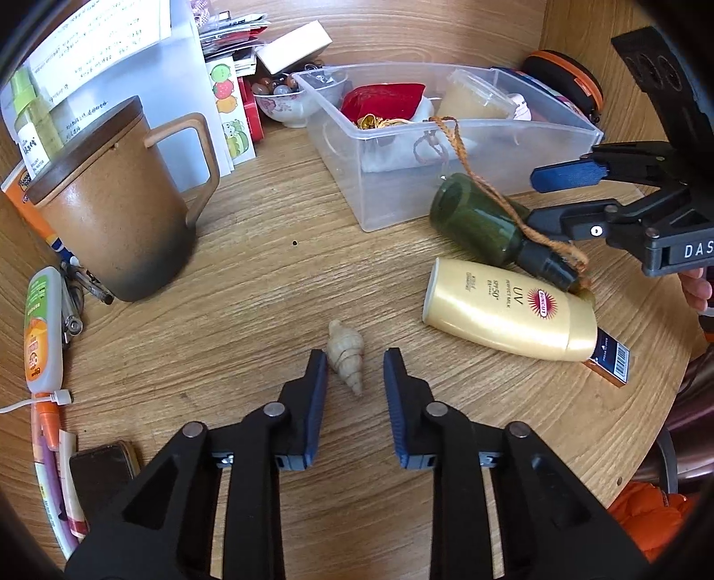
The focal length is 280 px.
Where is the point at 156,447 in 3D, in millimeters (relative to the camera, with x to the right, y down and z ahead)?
(-108, 86, 99)

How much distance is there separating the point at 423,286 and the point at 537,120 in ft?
0.85

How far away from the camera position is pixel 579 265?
0.12 meters

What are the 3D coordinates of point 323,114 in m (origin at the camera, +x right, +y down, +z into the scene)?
(-0.022, -0.116, 0.156)

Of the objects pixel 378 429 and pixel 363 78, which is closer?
pixel 378 429

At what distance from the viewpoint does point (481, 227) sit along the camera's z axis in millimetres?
138

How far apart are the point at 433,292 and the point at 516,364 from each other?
6.4 cm

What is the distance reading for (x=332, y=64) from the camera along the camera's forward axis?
266mm

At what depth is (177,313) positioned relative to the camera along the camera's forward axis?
14.4 cm

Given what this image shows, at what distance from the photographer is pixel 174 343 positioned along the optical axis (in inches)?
5.25

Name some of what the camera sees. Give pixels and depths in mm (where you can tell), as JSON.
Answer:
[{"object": "phone", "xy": [101, 473]}, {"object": "small beige seashell", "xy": [346, 359], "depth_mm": 120}, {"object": "yellow UV lotion tube", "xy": [509, 310], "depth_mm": 113}, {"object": "brown lidded mug", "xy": [116, 210]}, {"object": "small dark barcode box", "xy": [614, 357]}, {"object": "glue bottle", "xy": [43, 330]}]

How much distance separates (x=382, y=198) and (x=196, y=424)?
142 mm

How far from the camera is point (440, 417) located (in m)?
0.07

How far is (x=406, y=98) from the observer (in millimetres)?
172

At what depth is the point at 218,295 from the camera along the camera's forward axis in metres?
0.15

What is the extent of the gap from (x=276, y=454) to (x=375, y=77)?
11.62 inches

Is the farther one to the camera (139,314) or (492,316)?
(139,314)
